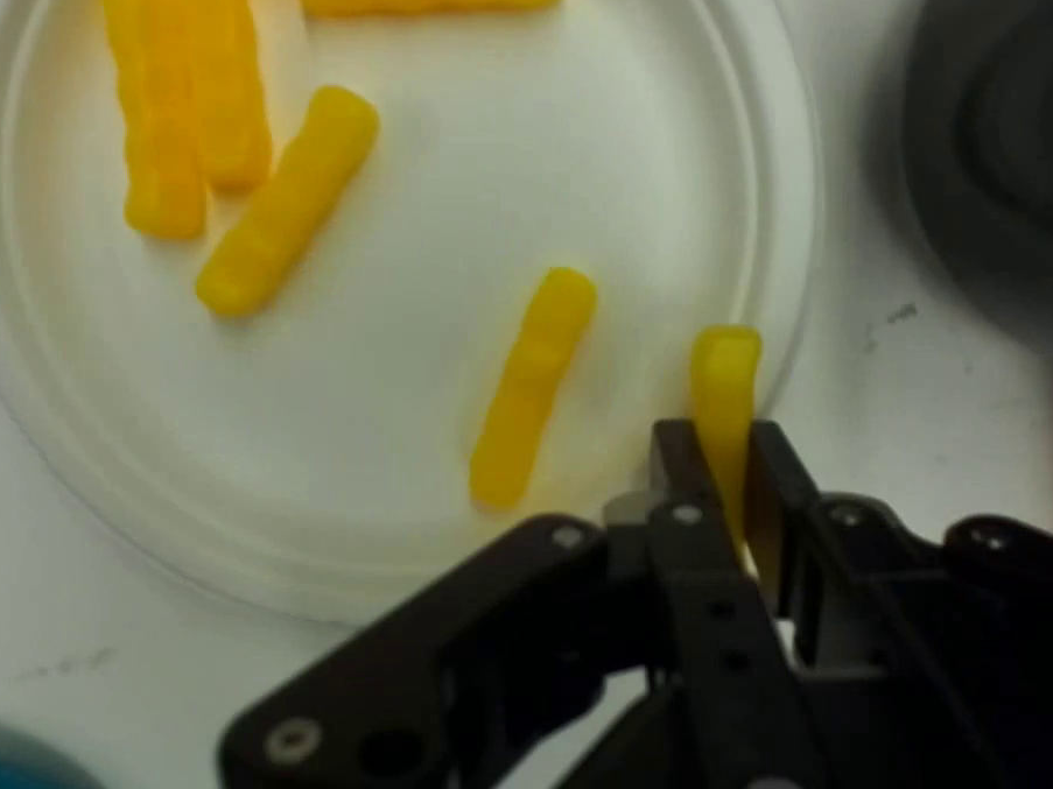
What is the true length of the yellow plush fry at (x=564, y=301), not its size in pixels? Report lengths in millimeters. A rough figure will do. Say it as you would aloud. fifty-five millimetres
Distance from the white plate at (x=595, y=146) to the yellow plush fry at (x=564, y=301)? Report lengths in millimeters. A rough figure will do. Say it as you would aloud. thirty-two millimetres
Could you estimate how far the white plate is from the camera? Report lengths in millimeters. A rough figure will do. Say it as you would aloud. one hundred seventy-five millimetres
